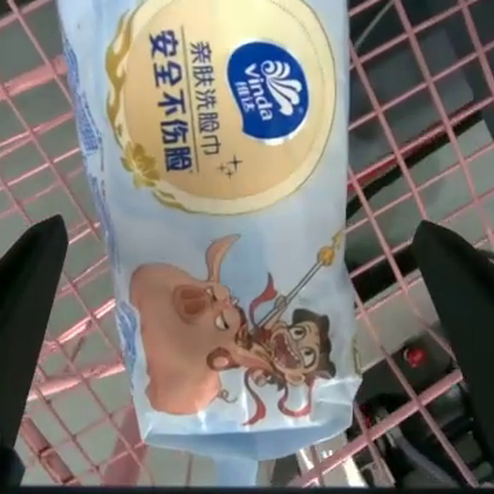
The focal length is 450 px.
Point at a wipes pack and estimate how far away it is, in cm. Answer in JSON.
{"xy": [207, 77], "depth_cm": 10.5}
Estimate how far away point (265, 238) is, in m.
0.11
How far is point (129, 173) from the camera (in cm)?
11.4
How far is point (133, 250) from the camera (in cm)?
12.0
